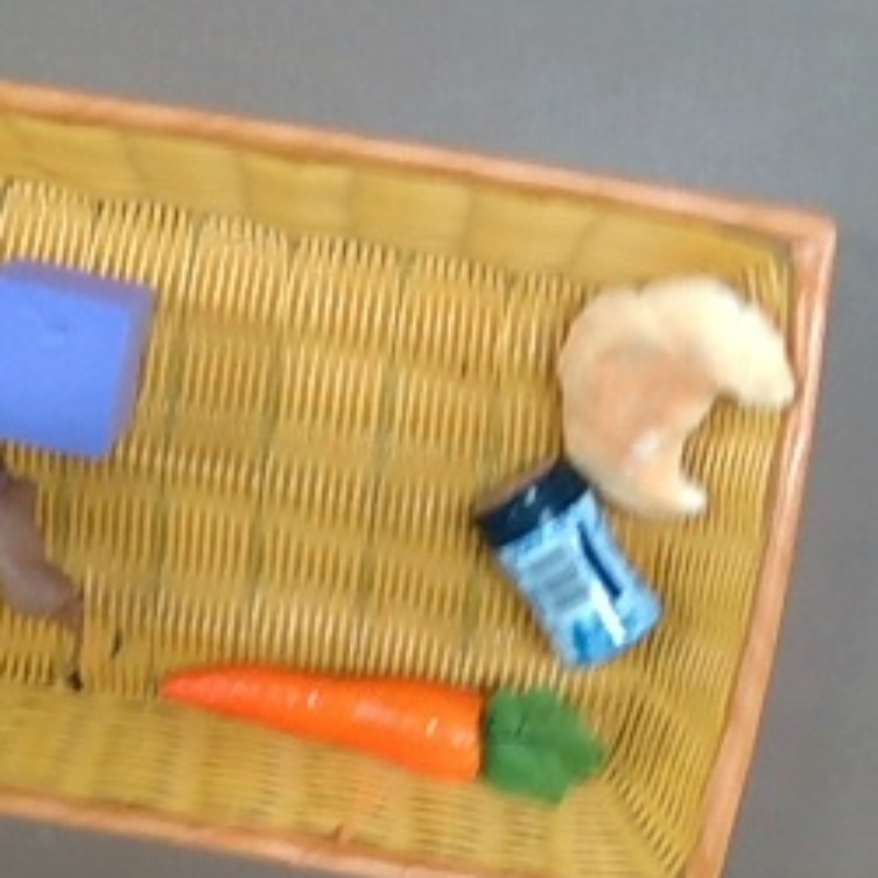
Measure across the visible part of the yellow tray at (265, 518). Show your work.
True span: about 27.8 cm
Opposite edges: (214, 844), (326, 139)
Apparent span = sqrt((326 - 214)^2 + (844 - 139)^2) = 714 px
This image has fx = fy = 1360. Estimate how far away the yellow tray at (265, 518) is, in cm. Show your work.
Depth = focal length * true span / apparent span = 1360 * 27.8 / 714 = 53.0 cm
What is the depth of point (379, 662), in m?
0.591
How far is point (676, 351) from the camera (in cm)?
50.3
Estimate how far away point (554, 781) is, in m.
0.560
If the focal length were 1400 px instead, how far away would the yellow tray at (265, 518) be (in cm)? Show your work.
Depth = focal length * true span / apparent span = 1400 * 27.8 / 714 = 54.5 cm
